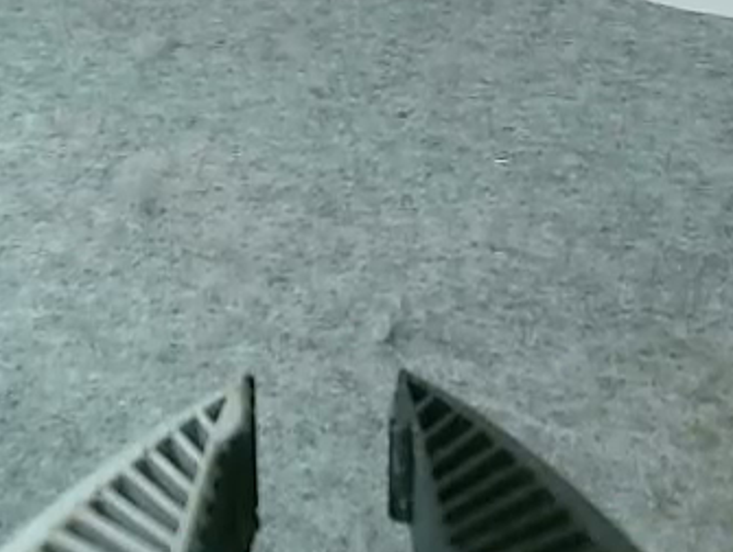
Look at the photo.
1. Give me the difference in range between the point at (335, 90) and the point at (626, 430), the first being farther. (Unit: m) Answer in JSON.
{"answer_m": 0.126}
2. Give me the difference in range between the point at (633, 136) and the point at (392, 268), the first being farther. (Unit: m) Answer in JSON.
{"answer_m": 0.055}
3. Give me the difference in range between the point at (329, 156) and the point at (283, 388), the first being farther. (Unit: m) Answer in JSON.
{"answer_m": 0.083}
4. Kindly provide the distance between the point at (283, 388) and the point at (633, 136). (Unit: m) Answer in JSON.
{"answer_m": 0.194}
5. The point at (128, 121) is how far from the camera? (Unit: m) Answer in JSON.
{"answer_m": 0.417}
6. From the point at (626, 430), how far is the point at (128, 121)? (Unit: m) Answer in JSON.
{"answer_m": 0.240}
